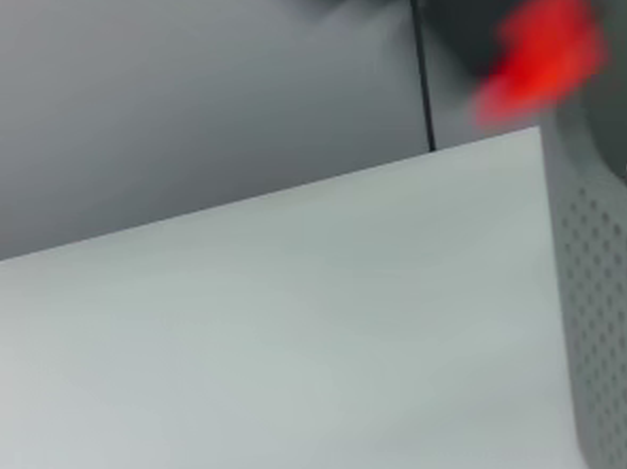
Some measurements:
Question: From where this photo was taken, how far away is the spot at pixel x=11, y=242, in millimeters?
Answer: 898 millimeters

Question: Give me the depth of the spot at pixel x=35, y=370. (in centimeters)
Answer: 66.1 centimeters

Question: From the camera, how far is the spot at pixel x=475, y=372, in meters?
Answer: 0.591 meters

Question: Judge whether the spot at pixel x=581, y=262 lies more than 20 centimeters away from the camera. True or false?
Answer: true

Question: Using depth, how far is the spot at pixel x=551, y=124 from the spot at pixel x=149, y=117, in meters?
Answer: 0.518 meters

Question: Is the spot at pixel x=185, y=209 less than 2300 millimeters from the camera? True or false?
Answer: true

